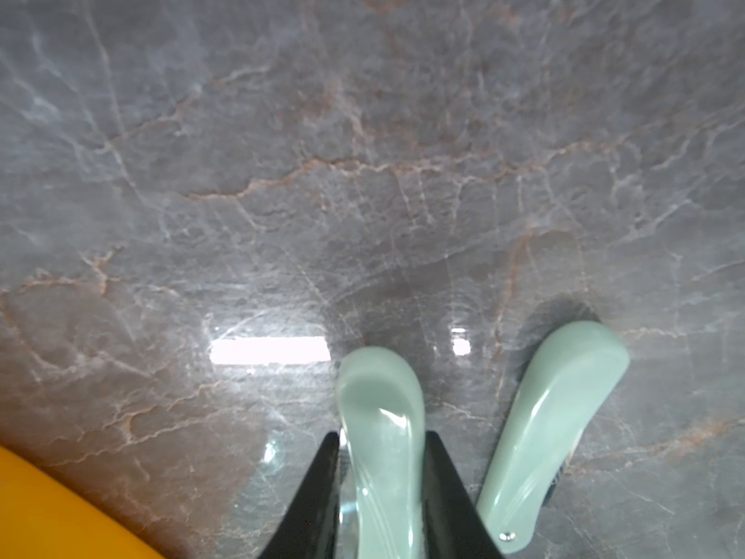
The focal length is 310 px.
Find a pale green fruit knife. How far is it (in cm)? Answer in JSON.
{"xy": [580, 359], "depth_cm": 8.4}
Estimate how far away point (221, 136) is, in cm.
6.7
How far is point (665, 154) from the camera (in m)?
0.070
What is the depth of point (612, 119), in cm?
6.7
